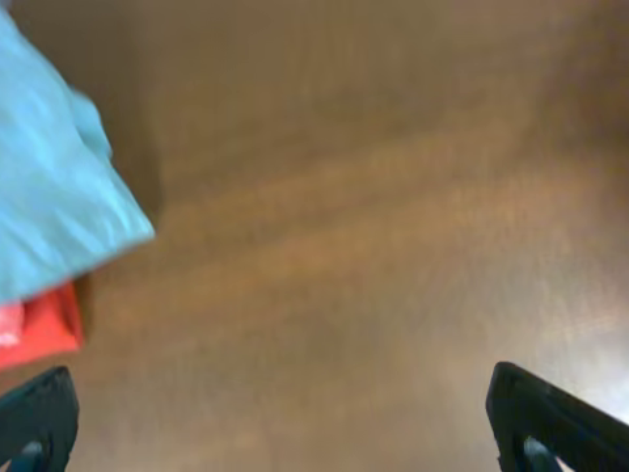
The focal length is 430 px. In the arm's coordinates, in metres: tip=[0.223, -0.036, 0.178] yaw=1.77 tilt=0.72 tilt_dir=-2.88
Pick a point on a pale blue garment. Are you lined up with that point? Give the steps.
Pale blue garment: at (3, 209)
Spot straight below the gripper: (300, 365)
Gap right in the image ≈ -0.154 m
Gap up in the image ≈ 0.079 m
Image right, in the arm's axes = (cos(yaw), sin(yaw)) = (cos(1.77), sin(1.77)) = (-0.198, 0.980)
Image up, in the arm's axes = (-sin(yaw), cos(yaw)) = (-0.980, -0.198)
Move = gap right * image right + gap up * image up = -0.154 * (-0.198, 0.980) + 0.079 * (-0.980, -0.198) = (-0.047, -0.167) m
Target = tip + move = (0.223, -0.036) + (-0.047, -0.167) = (0.176, -0.203) m
Distance to move = sqrt((-0.047)^2 + (-0.167)^2) = 0.173 m
Lined up (within 0.02 m)? 0.173 >= 0.02, so no
